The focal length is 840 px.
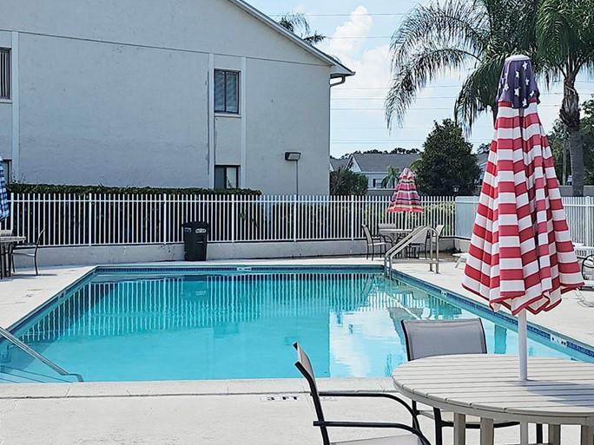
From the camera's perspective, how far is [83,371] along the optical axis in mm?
9804

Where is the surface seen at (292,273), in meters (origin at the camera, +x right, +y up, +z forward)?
(-0.12, -1.19, 19.41)

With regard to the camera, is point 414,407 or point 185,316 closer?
point 414,407

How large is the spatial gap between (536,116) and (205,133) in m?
20.8

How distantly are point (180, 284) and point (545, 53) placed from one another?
38.8ft

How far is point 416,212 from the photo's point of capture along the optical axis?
2266 cm

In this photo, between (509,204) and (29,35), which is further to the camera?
(29,35)

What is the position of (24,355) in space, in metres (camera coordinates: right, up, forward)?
(-3.37, -1.64, 10.27)

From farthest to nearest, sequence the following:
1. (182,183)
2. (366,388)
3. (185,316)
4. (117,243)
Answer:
(182,183)
(117,243)
(185,316)
(366,388)

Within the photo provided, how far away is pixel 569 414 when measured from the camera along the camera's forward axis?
12.0ft

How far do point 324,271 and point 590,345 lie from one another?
1048 cm

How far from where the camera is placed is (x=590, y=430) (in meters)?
4.42

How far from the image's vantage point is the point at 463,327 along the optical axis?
520 centimetres

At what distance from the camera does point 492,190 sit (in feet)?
13.9

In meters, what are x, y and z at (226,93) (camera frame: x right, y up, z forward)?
(-2.16, 3.92, 25.31)

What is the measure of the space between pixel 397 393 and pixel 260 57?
67.7ft

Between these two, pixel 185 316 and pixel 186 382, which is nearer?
pixel 186 382

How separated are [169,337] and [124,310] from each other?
105 inches

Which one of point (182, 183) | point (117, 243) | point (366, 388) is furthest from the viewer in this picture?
point (182, 183)

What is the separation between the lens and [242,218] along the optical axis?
72.4 ft

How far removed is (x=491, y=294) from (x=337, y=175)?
149ft

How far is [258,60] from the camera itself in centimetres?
2573

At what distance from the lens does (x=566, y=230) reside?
4312mm
